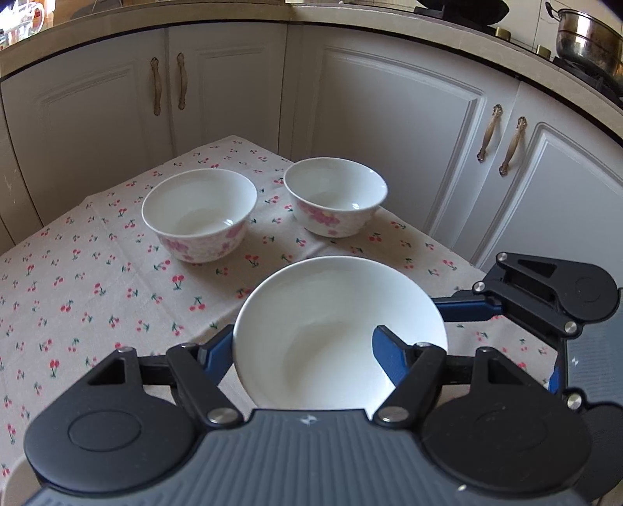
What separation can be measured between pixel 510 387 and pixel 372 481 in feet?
0.158

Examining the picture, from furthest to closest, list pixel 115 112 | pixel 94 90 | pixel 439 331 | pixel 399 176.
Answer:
1. pixel 399 176
2. pixel 115 112
3. pixel 94 90
4. pixel 439 331

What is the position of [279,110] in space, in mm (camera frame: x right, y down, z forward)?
(-94, -486, 844)

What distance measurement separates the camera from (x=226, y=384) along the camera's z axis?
191mm

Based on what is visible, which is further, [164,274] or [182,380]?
[164,274]

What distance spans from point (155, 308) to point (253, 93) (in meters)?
0.721

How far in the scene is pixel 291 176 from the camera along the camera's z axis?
30.7 centimetres

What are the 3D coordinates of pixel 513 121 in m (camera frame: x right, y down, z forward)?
(0.422, -0.289, 0.434)

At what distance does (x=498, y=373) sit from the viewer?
0.076 m

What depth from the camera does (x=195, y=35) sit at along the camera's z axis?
0.475m

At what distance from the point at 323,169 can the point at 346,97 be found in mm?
490

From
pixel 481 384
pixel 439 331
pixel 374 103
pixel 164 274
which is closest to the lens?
pixel 481 384

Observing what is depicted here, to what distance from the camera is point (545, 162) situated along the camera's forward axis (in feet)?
1.404

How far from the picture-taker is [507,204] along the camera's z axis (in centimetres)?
53.9

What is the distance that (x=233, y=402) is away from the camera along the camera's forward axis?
0.183m

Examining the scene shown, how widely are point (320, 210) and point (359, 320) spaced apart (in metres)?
0.122

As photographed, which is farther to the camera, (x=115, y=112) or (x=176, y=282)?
(x=115, y=112)

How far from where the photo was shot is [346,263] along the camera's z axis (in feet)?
0.555

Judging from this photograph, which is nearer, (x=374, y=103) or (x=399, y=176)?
(x=374, y=103)

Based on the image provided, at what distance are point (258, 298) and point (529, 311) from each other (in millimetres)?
144

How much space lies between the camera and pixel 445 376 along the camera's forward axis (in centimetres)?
8.8

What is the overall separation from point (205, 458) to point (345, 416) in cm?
3.2

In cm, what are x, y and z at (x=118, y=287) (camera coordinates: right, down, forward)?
(-18.5, 2.5, 23.7)
